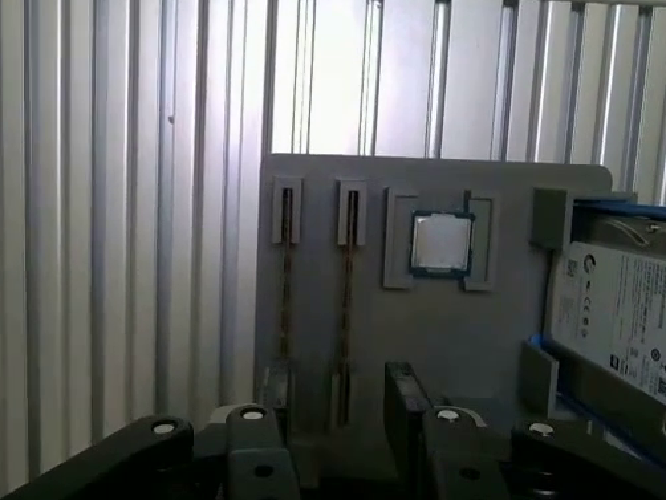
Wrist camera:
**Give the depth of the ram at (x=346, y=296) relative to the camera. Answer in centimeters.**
Its depth is about 31.2 cm.

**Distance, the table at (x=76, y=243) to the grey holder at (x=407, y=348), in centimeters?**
My estimate is 21.0 cm.

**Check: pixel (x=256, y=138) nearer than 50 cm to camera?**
Yes

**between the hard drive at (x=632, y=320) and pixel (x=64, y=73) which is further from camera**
Pixel (x=64, y=73), I'd say.

